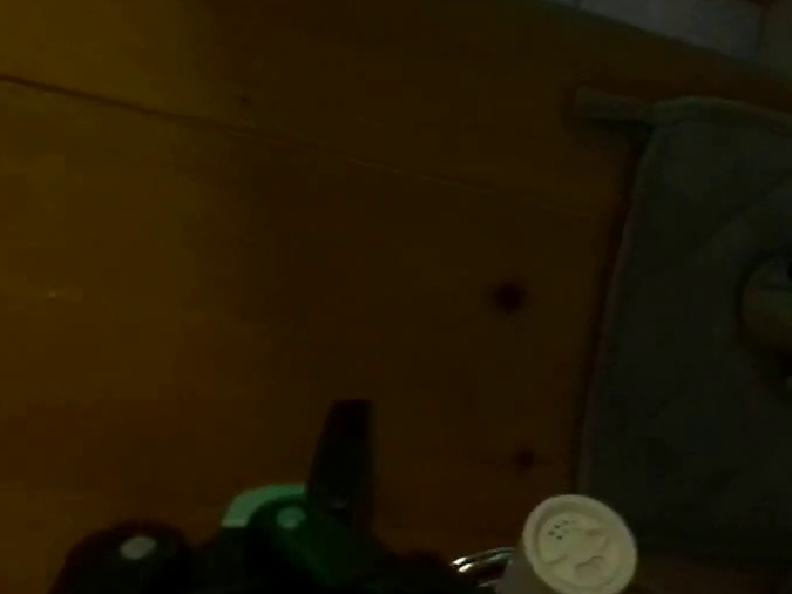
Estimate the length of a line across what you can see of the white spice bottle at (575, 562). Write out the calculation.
Real size ≈ 4.0 cm
Edges: (520, 534), (625, 588)
Apparent size = √((625 - 520)² + (588 - 534)²) = 118 px
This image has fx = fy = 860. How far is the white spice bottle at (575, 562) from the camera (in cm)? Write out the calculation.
Distance = focal length × real size / apparent size = 860 × 4.0 / 118 = 29.2 cm
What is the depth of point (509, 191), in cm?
37.2
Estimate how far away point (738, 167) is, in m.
0.39
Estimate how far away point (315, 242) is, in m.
0.35
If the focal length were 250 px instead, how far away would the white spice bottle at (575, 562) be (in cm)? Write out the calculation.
Distance = focal length × real size / apparent size = 250 × 4.0 / 118 = 8.5 cm
